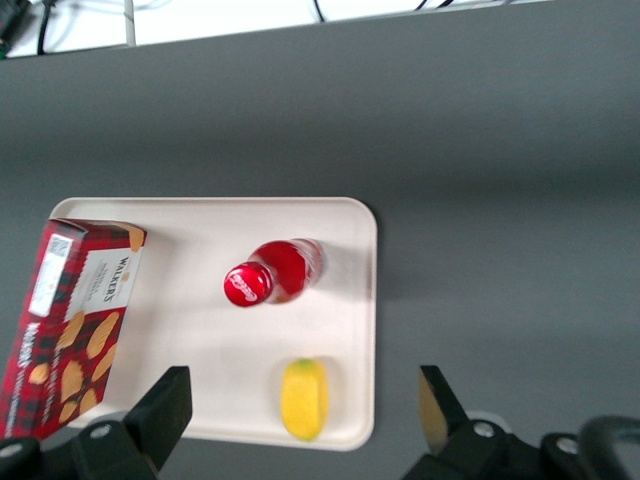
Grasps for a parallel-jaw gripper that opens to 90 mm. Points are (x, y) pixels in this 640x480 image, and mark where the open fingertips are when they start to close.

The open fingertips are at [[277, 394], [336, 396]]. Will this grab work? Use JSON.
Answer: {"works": true}

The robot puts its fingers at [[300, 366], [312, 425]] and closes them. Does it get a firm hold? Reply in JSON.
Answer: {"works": false, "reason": "too_narrow"}

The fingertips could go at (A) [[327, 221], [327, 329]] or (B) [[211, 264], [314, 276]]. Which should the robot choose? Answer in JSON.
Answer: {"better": "B", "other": "misses"}

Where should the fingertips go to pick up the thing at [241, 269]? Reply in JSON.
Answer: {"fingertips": [[261, 239], [283, 314]]}

